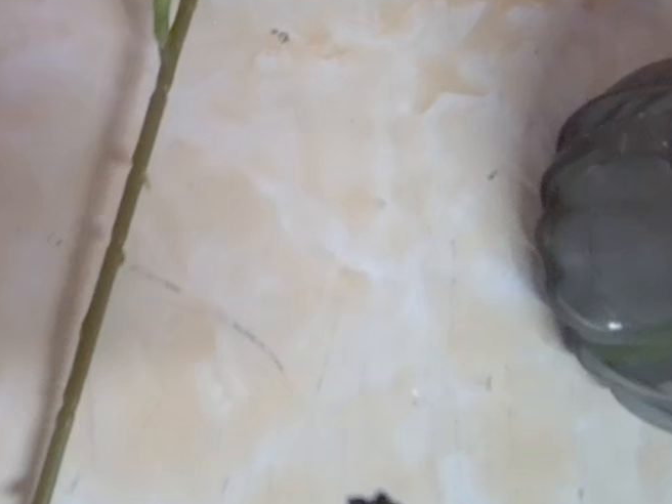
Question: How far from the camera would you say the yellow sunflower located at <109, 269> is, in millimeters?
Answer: 161mm.

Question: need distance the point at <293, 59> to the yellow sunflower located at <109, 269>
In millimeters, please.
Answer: 77mm.

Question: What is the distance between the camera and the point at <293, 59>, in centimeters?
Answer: 19.5cm.

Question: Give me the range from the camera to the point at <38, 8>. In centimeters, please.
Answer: 15.2cm.

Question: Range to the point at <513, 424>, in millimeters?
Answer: 230mm.

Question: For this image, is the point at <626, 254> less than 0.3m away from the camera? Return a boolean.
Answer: True

